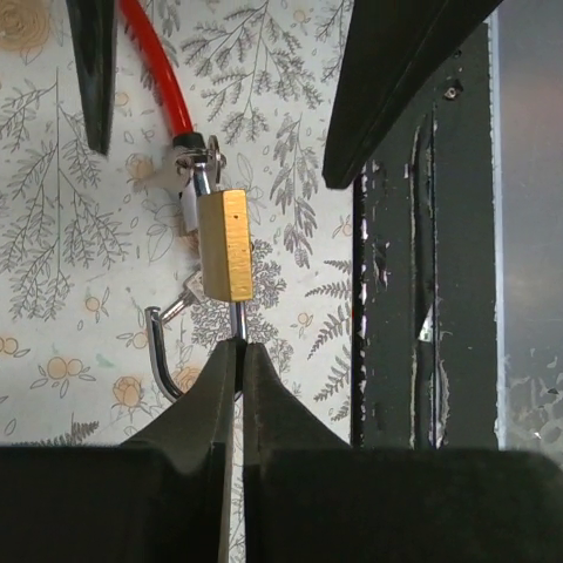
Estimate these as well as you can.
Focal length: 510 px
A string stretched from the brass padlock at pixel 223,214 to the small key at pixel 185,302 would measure 0.19 metres.
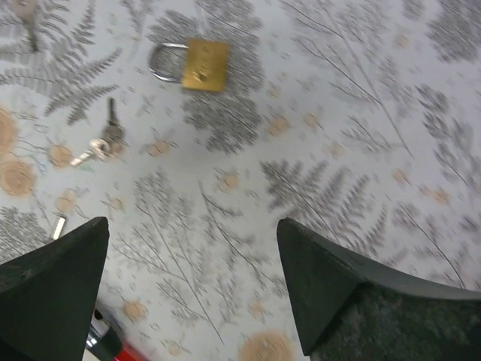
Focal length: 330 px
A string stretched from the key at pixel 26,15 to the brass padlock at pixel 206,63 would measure 0.14 metres.
